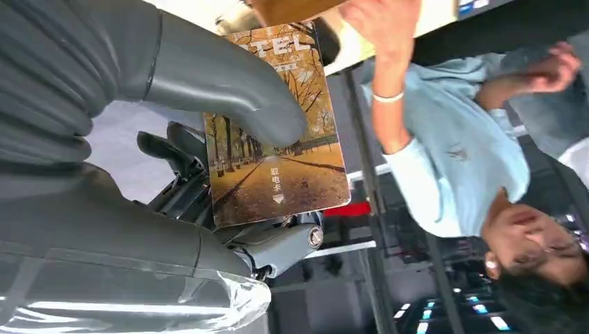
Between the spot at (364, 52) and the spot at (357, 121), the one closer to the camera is the spot at (364, 52).
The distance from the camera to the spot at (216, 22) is 44.3 centimeters.
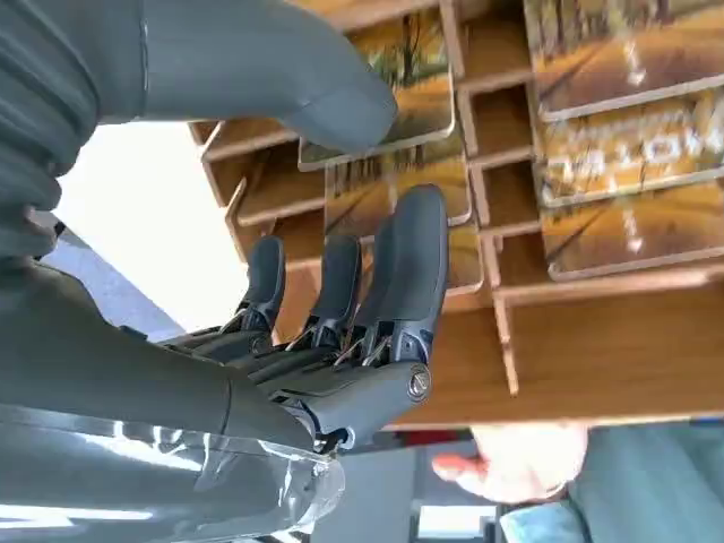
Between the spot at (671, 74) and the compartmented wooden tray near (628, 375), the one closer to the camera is the spot at (671, 74).
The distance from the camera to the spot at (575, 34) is 14.8 centimeters.
